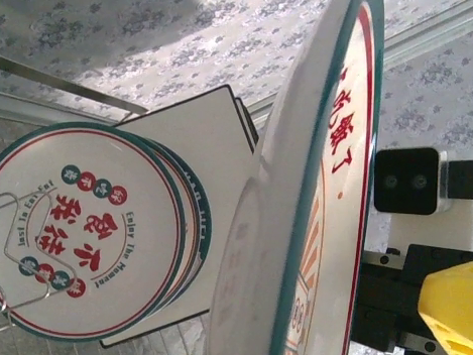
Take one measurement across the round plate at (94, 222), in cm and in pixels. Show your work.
Actual size ~ 17.9 cm
Edges: (65, 339), (91, 124)
Size in the image = sqrt((91 - 65)**2 + (339 - 124)**2) = 217 px
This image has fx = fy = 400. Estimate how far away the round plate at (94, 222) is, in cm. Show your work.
Distance from the camera = focal length * actual size / size in the image = 400 * 17.9 / 217 = 33.0 cm
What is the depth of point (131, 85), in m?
0.552
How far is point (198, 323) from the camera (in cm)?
64.8
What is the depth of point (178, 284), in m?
0.357
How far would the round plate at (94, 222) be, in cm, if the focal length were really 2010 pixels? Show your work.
Distance from the camera = focal length * actual size / size in the image = 2010 * 17.9 / 217 = 165.8 cm
